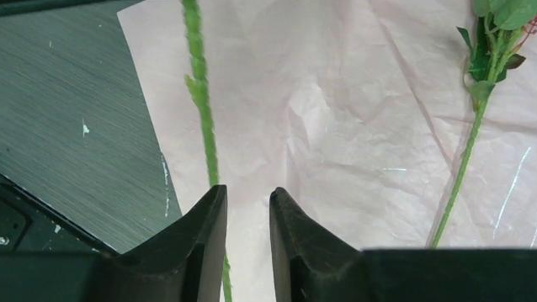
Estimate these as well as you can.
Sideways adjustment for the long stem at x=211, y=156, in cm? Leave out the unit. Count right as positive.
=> -4.1
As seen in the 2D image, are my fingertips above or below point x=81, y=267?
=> above
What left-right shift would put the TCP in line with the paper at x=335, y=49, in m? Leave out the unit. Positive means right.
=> +0.090
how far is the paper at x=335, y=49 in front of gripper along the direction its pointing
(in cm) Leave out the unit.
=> 24.5
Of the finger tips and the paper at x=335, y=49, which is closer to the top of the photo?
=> the paper at x=335, y=49
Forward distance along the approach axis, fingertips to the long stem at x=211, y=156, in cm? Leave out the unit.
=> 16.6
